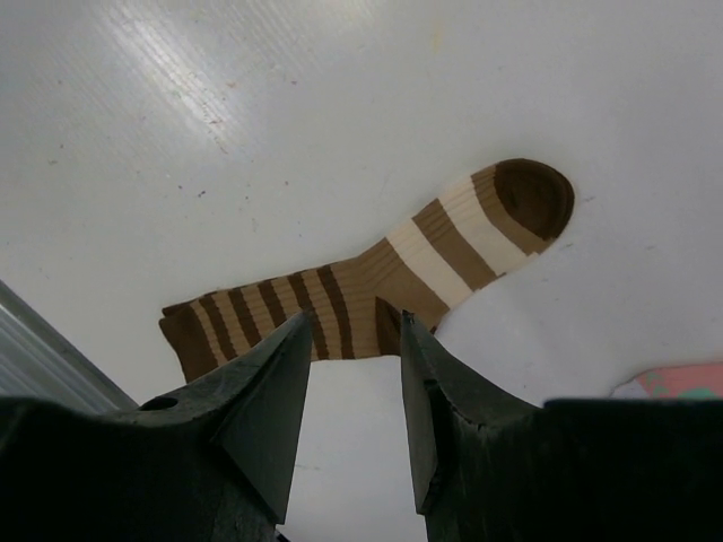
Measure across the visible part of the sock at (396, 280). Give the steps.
Physical span: about 32.1 cm
Opposite edges: (184, 373), (572, 204)
Apparent span = sqrt((572 - 184)^2 + (373 - 204)^2) = 423 px
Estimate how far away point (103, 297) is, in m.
0.35
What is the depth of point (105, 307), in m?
0.36
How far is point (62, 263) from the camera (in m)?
0.34
